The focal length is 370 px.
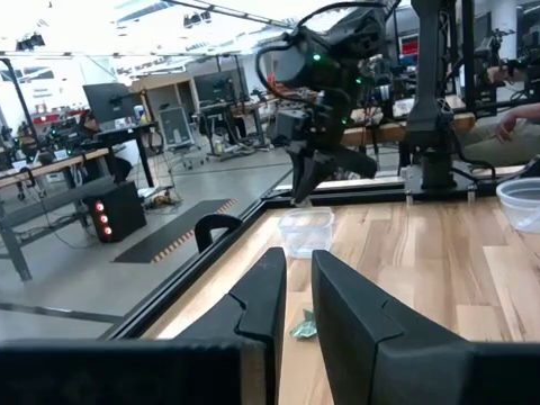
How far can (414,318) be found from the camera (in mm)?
65

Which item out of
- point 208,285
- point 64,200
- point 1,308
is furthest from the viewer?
point 64,200

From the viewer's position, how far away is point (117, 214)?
11.519 ft

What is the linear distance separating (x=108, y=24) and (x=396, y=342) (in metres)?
6.32

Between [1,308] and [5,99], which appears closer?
[1,308]

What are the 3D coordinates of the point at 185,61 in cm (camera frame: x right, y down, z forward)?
(-131.9, -219.4, 565.2)

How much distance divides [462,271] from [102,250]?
3457 millimetres

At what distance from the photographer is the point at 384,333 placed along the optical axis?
60 millimetres

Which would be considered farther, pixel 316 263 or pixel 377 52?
pixel 377 52

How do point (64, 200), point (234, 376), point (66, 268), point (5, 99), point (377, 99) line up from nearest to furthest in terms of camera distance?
point (234, 376) < point (377, 99) < point (66, 268) < point (64, 200) < point (5, 99)

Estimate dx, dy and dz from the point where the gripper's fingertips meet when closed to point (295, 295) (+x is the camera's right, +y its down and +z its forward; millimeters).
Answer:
(24, 104, 378)

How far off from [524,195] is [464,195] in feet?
0.39

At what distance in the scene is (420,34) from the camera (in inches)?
25.45

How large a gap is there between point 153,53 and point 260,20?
67.17 inches

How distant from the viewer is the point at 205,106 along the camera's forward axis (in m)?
5.64

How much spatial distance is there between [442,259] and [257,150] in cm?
557.1

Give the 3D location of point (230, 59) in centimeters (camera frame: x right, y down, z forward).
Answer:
(-63.3, -227.4, 577.5)

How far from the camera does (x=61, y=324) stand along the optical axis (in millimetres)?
2256

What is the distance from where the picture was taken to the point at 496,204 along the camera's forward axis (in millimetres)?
635

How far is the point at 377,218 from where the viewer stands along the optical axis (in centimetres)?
67.7

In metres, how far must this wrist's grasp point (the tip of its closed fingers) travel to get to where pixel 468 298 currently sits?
0.38

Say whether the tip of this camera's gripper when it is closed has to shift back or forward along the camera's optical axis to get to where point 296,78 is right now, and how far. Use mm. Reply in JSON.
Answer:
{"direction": "forward", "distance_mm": 362}

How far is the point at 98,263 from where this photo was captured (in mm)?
3102

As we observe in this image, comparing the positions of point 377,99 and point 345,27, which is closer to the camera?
point 345,27

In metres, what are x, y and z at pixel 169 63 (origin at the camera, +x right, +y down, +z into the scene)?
(-1.558, -2.151, 5.628)

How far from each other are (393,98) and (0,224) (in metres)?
3.16

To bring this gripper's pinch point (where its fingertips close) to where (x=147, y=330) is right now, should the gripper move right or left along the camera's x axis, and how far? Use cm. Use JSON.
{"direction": "left", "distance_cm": 17.0}
